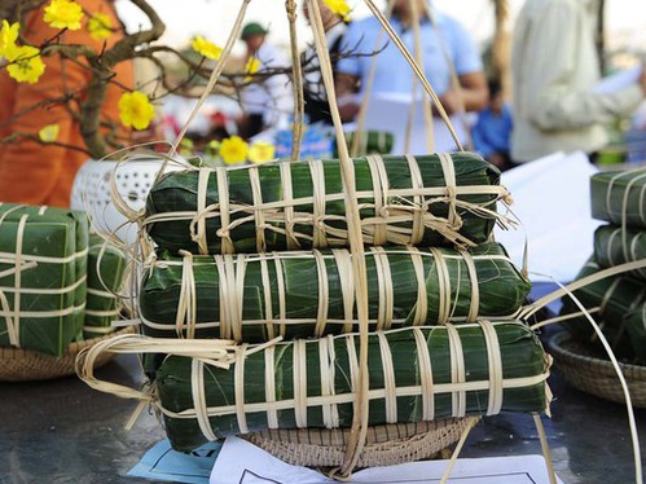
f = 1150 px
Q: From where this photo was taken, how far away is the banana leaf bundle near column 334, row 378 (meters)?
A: 0.960
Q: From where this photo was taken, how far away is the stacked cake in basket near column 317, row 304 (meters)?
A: 0.968
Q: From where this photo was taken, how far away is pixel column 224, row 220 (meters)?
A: 0.978
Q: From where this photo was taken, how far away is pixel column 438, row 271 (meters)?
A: 0.986
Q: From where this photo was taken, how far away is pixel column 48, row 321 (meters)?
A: 1.150
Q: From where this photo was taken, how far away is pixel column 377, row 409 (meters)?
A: 0.965
